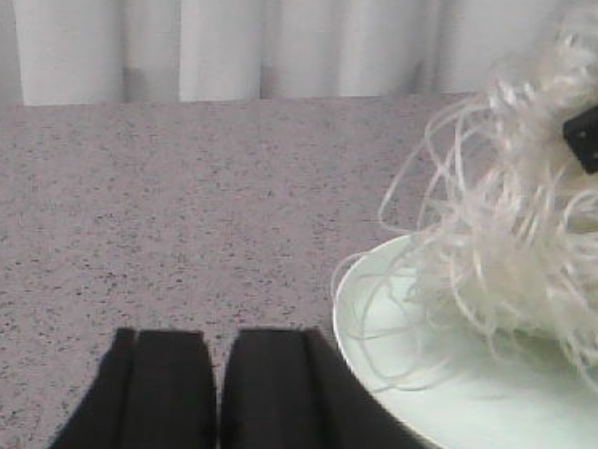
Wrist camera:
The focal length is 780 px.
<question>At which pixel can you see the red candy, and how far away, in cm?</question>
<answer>Red candy not found</answer>
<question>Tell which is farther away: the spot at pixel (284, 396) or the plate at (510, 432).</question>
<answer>The plate at (510, 432)</answer>
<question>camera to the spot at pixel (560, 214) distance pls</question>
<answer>32cm</answer>
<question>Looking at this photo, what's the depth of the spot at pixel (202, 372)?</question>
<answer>10cm</answer>
